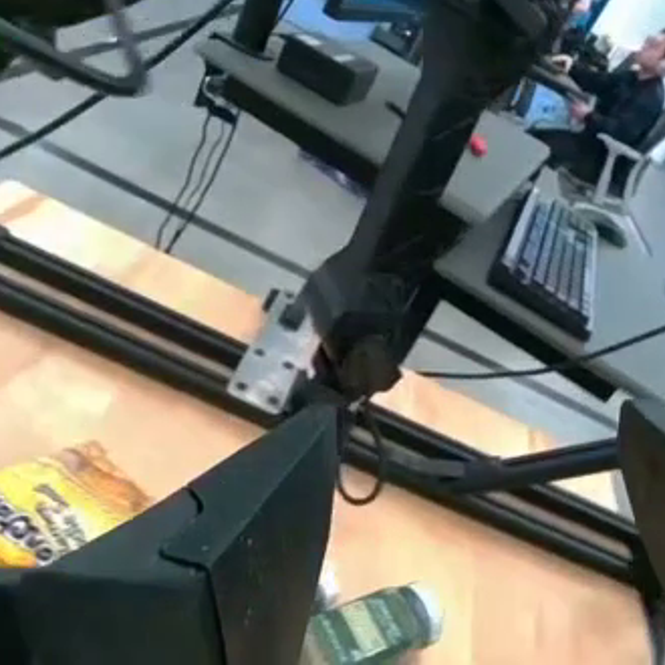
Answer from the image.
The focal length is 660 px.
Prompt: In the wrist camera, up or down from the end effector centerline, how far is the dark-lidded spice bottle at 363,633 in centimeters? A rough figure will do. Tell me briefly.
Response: Move 28 centimeters down.

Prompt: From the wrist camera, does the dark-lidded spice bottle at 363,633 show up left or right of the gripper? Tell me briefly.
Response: Left, as far as I can tell.

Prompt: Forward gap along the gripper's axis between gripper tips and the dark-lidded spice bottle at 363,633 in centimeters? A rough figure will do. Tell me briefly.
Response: 22 centimeters forward.

